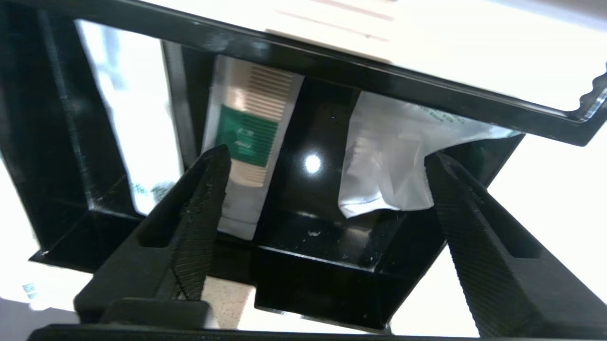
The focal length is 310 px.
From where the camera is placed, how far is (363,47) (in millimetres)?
90

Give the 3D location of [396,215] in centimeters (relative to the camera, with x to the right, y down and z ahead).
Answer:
(5.7, 2.5, 18.7)

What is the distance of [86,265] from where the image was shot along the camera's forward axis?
0.571 ft

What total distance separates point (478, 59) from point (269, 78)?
0.083 m

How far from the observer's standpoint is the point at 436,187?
0.364 ft

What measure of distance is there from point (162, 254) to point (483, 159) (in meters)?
0.122

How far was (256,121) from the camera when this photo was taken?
0.497ft

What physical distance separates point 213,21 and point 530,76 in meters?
0.096

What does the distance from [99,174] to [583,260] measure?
1.125 feet

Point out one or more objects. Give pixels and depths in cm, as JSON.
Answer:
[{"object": "packet", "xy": [393, 160], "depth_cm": 14.4}, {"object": "tube", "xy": [249, 137], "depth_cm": 15.7}]

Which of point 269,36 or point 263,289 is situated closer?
point 269,36

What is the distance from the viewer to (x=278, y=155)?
0.574ft

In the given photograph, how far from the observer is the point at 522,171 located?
0.193 metres

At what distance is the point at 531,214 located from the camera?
211mm

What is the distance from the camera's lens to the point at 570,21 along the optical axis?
0.086 metres

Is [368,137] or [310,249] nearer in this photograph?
[368,137]

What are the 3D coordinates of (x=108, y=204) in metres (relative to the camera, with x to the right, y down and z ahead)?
(-0.124, 0.020, 0.196)

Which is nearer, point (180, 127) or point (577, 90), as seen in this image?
point (577, 90)
